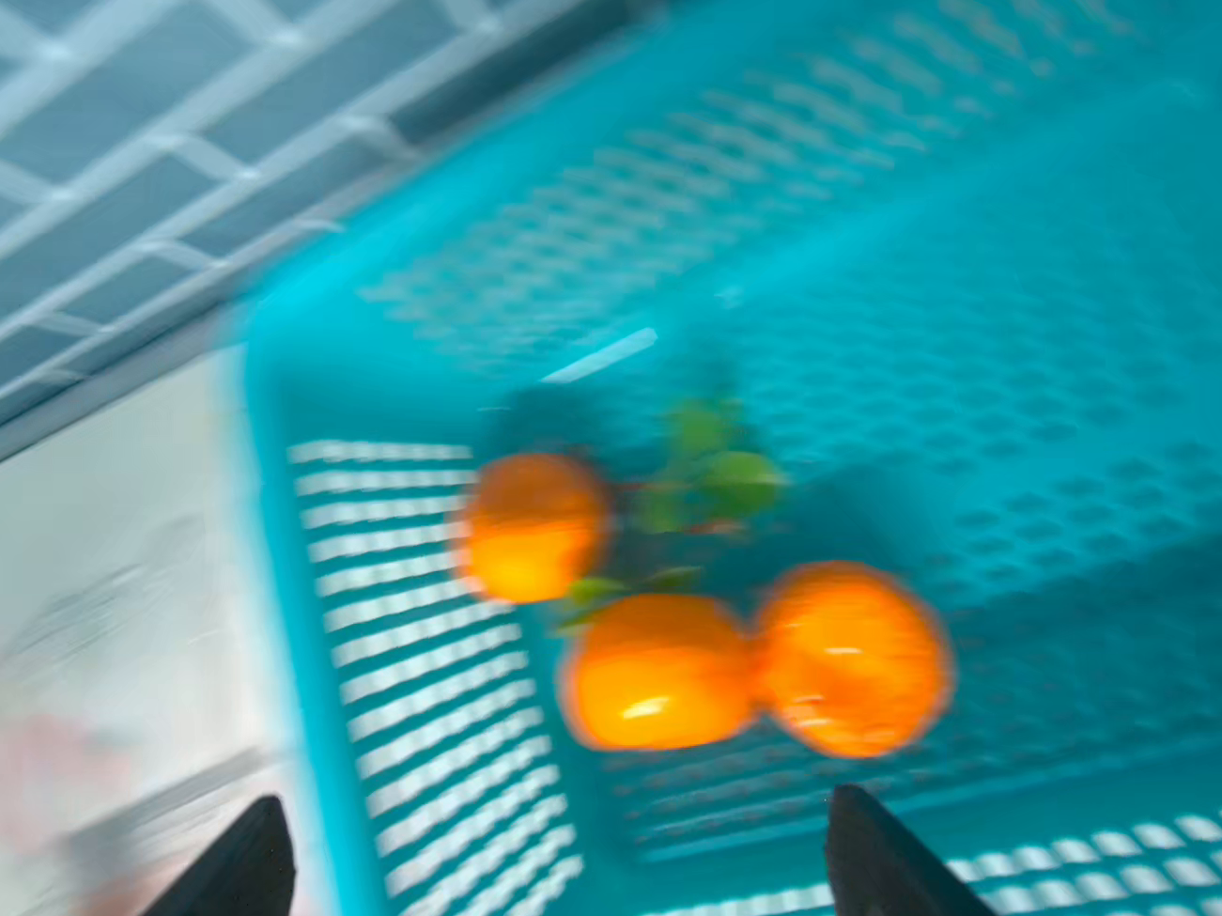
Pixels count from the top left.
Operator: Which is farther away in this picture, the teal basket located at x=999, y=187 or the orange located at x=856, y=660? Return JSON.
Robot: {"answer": "teal basket"}
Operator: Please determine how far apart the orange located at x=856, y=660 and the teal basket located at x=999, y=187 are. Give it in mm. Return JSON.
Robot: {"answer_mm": 167}
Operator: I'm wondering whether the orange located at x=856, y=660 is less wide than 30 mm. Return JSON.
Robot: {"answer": false}
